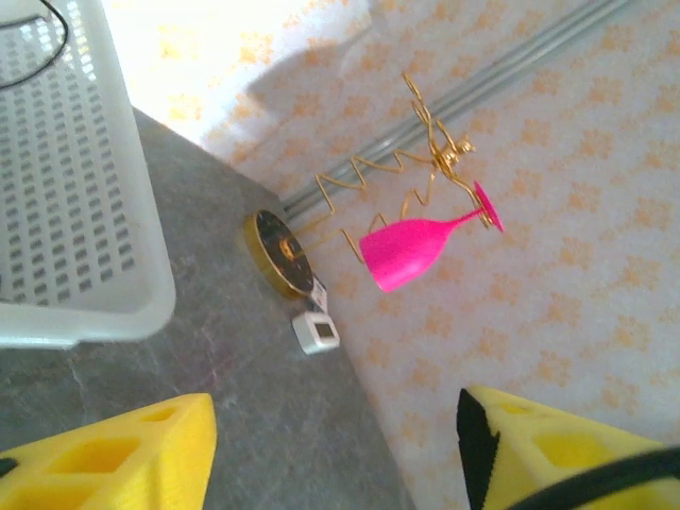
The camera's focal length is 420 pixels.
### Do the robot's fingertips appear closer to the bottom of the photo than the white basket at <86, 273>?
yes

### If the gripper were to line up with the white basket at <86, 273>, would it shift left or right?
left

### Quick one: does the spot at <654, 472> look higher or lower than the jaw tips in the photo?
lower

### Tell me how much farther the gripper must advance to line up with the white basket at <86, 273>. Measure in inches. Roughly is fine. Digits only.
5

